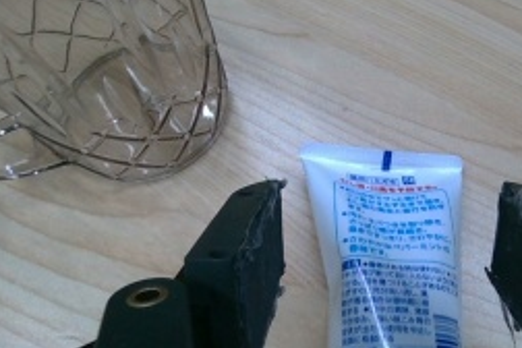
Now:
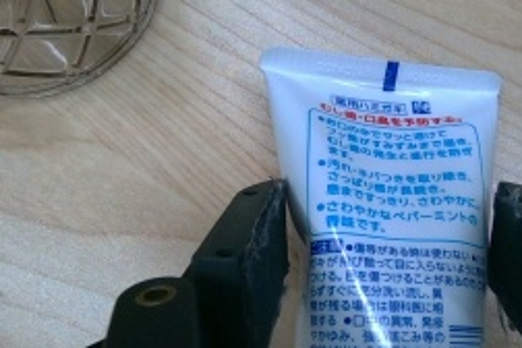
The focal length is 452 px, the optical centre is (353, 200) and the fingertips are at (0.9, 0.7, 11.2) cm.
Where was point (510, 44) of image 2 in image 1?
[469, 138]
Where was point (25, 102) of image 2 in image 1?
[136, 186]
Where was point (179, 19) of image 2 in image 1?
[240, 129]
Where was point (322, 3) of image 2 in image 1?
[337, 115]
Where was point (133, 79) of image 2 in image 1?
[209, 169]
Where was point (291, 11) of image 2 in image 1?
[316, 121]
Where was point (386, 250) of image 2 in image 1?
[389, 266]
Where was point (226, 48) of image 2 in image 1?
[273, 147]
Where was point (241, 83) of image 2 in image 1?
[283, 170]
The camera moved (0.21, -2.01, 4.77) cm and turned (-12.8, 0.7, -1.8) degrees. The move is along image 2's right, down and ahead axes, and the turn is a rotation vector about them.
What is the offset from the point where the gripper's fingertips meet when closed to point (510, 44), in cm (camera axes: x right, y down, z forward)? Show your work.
Match in image 1: (469, 138)
Lens distortion: small
Without the rotation = (469, 138) rotated by (12.8, -0.7, 1.8) degrees = (473, 34)
Parallax in x = 473 - 510 = -37 px
Pixels from centre = 473 - 353 = 120 px
Depth = (focal length * move right - pixels from centre * move ahead) / parallax = (452 * 0.21 - 120 * 4.77) / (-37) = (94.92 - 572.4) / (-37) = -477.48 / (-37) = 12.9 cm
Right of the camera = (x - centre x) * depth / focal length = (510 - 353) * 12.9 / 452 = 4.5 cm
Down from the camera = (y - centre y) * depth / focal length = (44 - 200) * 12.9 / 452 = -4.5 cm
Offset = (right, down, depth) - fingertips = (4.5, -4.5, 12.9) - (0.9, 0.7, 11.2) = (3.6, -5.2, 1.7) cm
Between the fingers? no
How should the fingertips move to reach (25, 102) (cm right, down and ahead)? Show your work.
Match in image 1: (136, 186)
Lens distortion: small
Without the rotation = (136, 186) rotated by (12.8, -0.7, 1.8) degrees = (124, 75)
Parallax in x = 124 - 25 = 99 px
Pixels from centre = 124 - 353 = -229 px
Depth = (focal length * move right - pixels from centre * move ahead) / parallax = (452 * 0.21 - (-229) * 4.77) / 99 = (94.92 - (-1092.33)) / 99 = 1187.25 / 99 = 12.0 cm
Right of the camera = (x - centre x) * depth / focal length = (25 - 353) * 12.0 / 452 = -8.7 cm
Down from the camera = (y - centre y) * depth / focal length = (102 - 200) * 12.0 / 452 = -2.6 cm
Offset = (right, down, depth) - fingertips = (-8.7, -2.6, 12.0) - (0.9, 0.7, 11.2) = (-9.6, -3.3, 0.8) cm
Between the fingers? no
